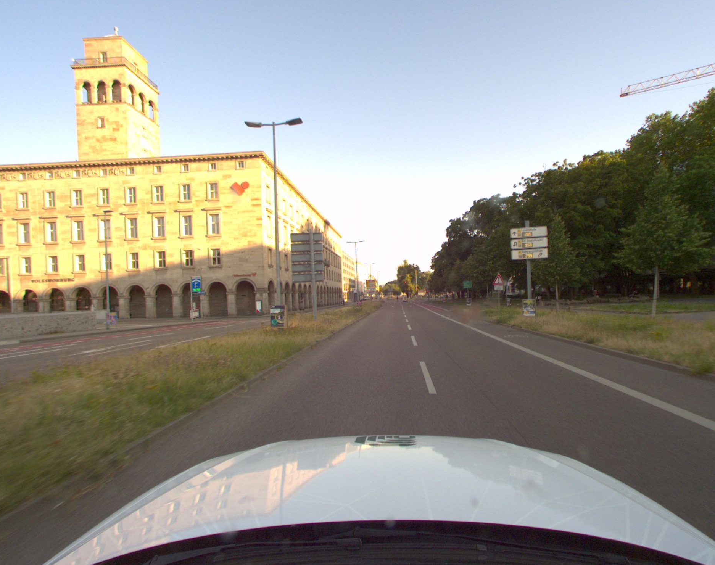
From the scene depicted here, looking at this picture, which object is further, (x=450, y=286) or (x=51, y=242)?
(x=450, y=286)

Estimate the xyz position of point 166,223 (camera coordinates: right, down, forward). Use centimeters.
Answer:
(-2389, -723, 4848)

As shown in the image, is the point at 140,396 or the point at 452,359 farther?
the point at 452,359

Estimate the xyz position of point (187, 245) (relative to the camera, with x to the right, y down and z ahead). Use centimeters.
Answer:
(-2125, -447, 4821)

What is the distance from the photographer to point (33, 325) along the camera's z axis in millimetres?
26284

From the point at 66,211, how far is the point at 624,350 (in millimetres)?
60870

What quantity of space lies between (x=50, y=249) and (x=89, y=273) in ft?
19.4

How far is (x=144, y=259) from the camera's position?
48699 mm

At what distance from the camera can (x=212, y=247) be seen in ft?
157

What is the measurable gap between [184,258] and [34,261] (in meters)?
19.5

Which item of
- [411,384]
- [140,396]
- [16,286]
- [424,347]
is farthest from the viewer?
[16,286]

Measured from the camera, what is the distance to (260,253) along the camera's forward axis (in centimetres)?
4714

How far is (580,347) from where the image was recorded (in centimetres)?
1046

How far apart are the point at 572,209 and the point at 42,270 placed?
63809 millimetres

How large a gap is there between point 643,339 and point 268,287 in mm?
42805

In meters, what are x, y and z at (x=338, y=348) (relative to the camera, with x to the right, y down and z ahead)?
(-0.54, 2.03, 11.42)

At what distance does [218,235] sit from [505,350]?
43786 millimetres

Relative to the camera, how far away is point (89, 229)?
49.6 metres

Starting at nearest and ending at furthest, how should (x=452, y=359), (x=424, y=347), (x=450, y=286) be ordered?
(x=452, y=359) → (x=424, y=347) → (x=450, y=286)

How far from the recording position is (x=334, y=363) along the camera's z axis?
8.85 m

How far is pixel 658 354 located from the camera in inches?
307

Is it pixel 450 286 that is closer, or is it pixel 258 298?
pixel 258 298

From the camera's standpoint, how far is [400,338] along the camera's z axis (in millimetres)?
13946
